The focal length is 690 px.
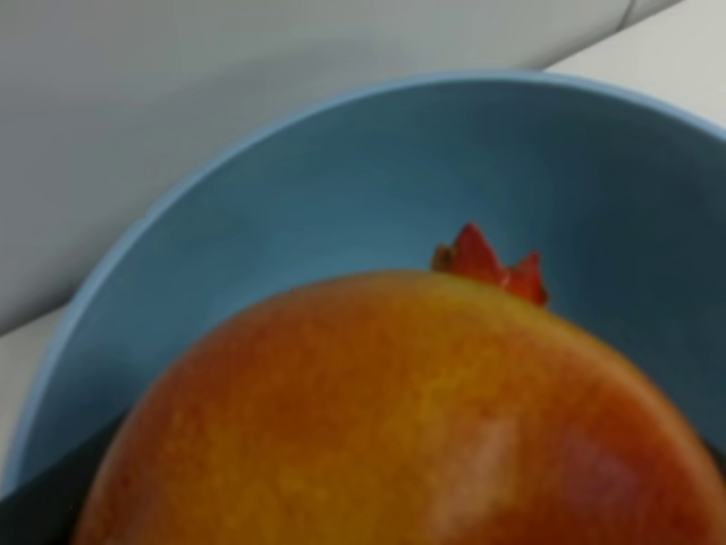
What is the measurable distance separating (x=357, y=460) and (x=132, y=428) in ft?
0.088

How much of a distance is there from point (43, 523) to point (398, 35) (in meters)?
0.201

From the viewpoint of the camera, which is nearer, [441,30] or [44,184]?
[44,184]

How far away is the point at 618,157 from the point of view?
0.200 metres

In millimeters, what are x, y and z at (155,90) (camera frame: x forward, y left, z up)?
(199, 61, 54)

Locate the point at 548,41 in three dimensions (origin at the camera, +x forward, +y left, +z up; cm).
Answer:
(30.6, -7.9, 10.4)

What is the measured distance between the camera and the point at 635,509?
73 millimetres

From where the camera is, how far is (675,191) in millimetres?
198

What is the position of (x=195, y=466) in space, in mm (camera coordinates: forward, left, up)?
(72, 18, -20)

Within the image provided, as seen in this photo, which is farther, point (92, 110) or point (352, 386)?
point (92, 110)

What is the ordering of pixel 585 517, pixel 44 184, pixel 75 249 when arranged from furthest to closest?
pixel 75 249 → pixel 44 184 → pixel 585 517

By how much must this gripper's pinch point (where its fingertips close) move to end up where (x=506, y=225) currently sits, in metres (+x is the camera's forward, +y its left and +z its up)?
(0.105, -0.042, 0.047)

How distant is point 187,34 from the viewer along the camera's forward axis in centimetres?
18.8

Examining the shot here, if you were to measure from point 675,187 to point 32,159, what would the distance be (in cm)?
18.2

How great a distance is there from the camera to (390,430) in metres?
0.072

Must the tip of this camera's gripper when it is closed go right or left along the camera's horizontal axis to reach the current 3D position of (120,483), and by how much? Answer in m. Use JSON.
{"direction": "left", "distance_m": 0.030}

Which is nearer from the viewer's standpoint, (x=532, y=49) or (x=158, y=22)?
(x=158, y=22)

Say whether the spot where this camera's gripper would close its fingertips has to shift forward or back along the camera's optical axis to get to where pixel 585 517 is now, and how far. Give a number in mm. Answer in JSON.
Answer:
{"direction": "back", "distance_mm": 52}

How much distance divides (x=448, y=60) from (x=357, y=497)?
0.235 m

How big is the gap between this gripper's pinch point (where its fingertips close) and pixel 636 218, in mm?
125

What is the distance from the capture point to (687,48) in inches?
12.38

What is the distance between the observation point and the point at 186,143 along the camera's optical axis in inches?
8.90

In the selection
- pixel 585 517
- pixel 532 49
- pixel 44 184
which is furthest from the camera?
pixel 532 49

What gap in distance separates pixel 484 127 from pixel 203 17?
0.084m

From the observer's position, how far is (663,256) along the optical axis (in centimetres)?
21.0

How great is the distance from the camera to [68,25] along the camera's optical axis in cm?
16.6

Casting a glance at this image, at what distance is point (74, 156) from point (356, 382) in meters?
0.162
